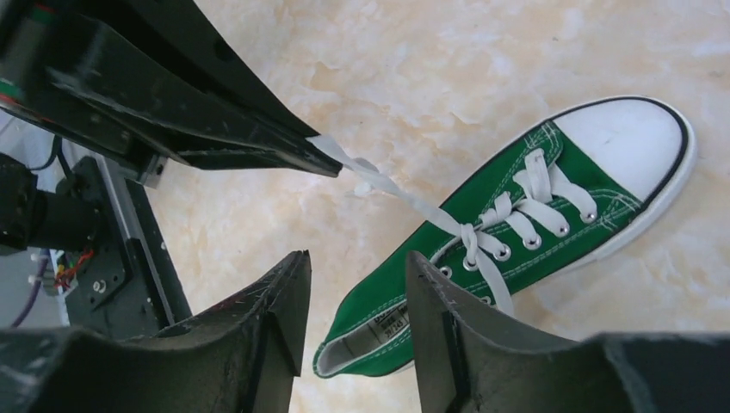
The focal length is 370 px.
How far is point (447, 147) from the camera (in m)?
0.29
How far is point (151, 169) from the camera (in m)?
0.18
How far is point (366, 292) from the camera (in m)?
0.25
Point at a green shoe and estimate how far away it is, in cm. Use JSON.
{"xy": [559, 201], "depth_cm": 20.5}
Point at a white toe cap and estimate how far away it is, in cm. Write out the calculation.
Pixel: (624, 131)
Opposite edges: (594, 104), (669, 170)
Size in the image = sqrt((669 - 594)^2 + (170 - 104)^2) = 100 px
True size ≈ 5.6 cm
Depth = focal length * true size / size in the image = 370 * 5.6 / 100 = 20.7 cm
